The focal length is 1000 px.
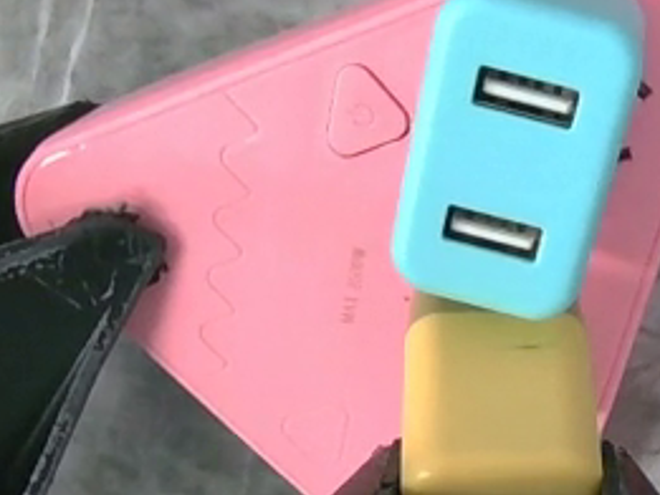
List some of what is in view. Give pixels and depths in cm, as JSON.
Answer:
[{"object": "strip", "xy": [269, 253], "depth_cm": 18.6}, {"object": "yellow plug", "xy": [501, 481], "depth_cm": 12.3}]

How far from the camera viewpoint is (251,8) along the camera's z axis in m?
0.242

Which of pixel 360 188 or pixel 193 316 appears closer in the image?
pixel 360 188

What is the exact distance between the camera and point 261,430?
201 mm

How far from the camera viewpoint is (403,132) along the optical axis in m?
0.169

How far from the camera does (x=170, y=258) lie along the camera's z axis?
0.635ft

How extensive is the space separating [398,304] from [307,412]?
0.106 feet

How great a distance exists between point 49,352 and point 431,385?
0.291 ft

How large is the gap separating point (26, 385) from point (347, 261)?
6.4 cm

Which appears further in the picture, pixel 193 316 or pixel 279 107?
pixel 193 316

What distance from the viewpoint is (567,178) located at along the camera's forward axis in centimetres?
12.3

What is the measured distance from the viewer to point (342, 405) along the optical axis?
194mm

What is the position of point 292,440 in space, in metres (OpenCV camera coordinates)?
(-0.007, 0.038, 0.200)

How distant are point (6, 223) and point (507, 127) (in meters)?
0.132

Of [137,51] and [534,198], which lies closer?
[534,198]

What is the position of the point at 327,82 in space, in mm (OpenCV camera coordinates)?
(0, -27, 171)

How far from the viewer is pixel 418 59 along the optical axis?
164 millimetres

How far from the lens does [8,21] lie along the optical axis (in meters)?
0.290
